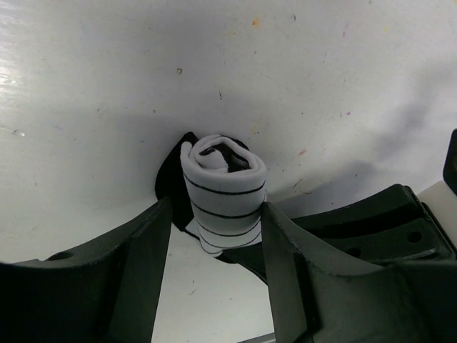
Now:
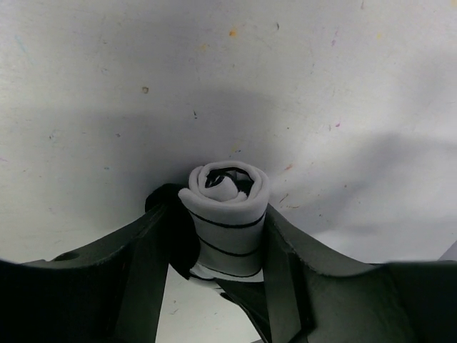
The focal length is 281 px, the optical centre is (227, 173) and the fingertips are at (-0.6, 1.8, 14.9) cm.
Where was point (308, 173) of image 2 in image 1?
[321, 159]
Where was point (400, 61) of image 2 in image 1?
[406, 53]
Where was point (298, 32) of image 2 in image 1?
[312, 23]
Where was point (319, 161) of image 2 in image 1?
[331, 148]
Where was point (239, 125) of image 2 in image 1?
[258, 108]
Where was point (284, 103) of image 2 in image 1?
[299, 90]
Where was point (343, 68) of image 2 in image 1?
[353, 58]
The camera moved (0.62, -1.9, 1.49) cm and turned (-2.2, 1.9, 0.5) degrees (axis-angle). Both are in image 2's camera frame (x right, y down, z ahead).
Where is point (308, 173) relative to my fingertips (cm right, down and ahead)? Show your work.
Same point in image 1: (321, 159)
Lens distortion: small
Without the rotation = (321, 159) rotated by (2.2, -1.9, -0.5) degrees = (311, 148)
Parallax in y = 148 - 173 = -25 px
Pixels from centre = 148 - 173 = -25 px
Depth = (focal length * move down - pixels from centre * move ahead) / parallax = (281 * (-1.9) - (-25) * 1.49) / (-25) = (-533.9 - (-37.25)) / (-25) = -496.65 / (-25) = 19.9 cm
Right of the camera = (x - centre x) * depth / focal length = (308 - 227) * 19.9 / 281 = 5.7 cm
Down from the camera = (y - centre y) * depth / focal length = (173 - 173) * 19.9 / 281 = 0.0 cm
From the fingertips = (right, down, depth) - fingertips = (5.7, 0.0, 19.9) - (-0.6, 1.8, 14.9) = (6.3, -1.8, 5.0) cm
Between the fingers? no
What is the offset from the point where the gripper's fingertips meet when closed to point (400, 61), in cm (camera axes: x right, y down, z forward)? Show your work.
Same point in image 1: (406, 53)
Lens distortion: small
Without the rotation = (406, 53) rotated by (2.2, -1.9, -0.5) degrees = (395, 41)
Parallax in y = 41 - 61 = -20 px
Pixels from centre = 41 - 173 = -132 px
Depth = (focal length * move down - pixels from centre * move ahead) / parallax = (281 * (-1.9) - (-132) * 1.49) / (-20) = (-533.9 - (-196.68)) / (-20) = -337.22 / (-20) = 16.9 cm
Right of the camera: about 10.6 cm
Down from the camera: about -6.9 cm
From the fingertips = (right, down, depth) - fingertips = (10.6, -6.9, 16.9) - (-0.6, 1.8, 14.9) = (11.2, -8.7, 2.0) cm
Between the fingers? no
